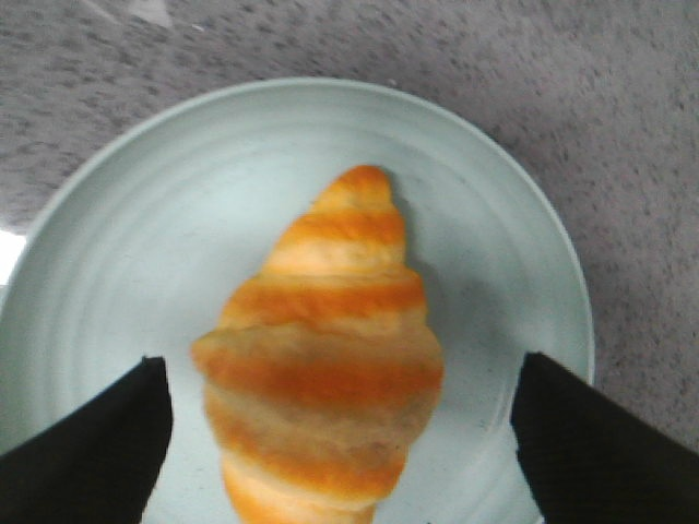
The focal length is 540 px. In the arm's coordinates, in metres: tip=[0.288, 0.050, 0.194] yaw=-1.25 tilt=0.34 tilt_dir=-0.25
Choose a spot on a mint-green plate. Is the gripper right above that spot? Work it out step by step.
Mint-green plate: at (139, 250)
Going straight down, the gripper lands at: (327, 340)
Gap right in the picture ≈ -0.060 m
Gap up in the picture ≈ 0.027 m
Picture right, in the arm's axes = (cos(yaw), sin(yaw)) = (cos(-1.25), sin(-1.25)) = (0.315, -0.949)
Picture up, in the arm's axes = (-sin(yaw), cos(yaw)) = (0.949, 0.315)
Move = gap right × picture right + gap up × picture up = -0.060 × (0.315, -0.949) + 0.027 × (0.949, 0.315) = (0.007, 0.065) m
Target = tip + move = (0.288, 0.050) + (0.007, 0.065) = (0.295, 0.115) m
Length of the move = √(0.007² + 0.065²) = 0.065 m
Lined up (within 0.02 m)? 0.065 ≥ 0.02, so no
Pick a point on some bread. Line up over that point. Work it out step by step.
Bread: at (319, 360)
Going straight down, the gripper lands at: (327, 340)
Gap right in the picture ≈ -0.003 m
Gap up in the picture ≈ -0.006 m
Picture right, in the arm's axes = (cos(yaw), sin(yaw)) = (cos(-1.25), sin(-1.25)) = (0.315, -0.949)
Picture up, in the arm's axes = (-sin(yaw), cos(yaw)) = (0.949, 0.315)
Move = gap right × picture right + gap up × picture up = -0.003 × (0.315, -0.949) + (-0.006) × (0.949, 0.315) = (-0.007, 0.001) m
Target = tip + move = (0.288, 0.050) + (-0.007, 0.001) = (0.281, 0.051) m
Length of the move = √((-0.007)² + 0.001²) = 0.007 m
Lined up before moving (within 0.02 m)? 0.007 < 0.02, so yes
